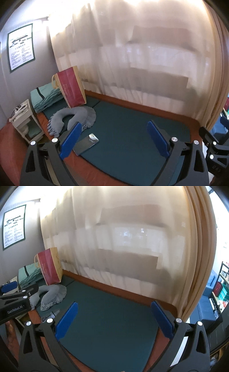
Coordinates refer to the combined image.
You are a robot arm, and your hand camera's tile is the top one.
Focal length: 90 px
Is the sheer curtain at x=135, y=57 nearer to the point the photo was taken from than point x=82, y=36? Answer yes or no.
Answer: Yes
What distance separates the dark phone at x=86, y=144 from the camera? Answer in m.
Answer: 0.439 m
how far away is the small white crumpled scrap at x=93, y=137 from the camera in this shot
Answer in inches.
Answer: 19.0 in
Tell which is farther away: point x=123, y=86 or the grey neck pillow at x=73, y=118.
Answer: Point x=123, y=86
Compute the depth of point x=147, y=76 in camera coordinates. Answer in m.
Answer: 0.571 m
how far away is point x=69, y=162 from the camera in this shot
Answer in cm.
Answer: 34.0 cm
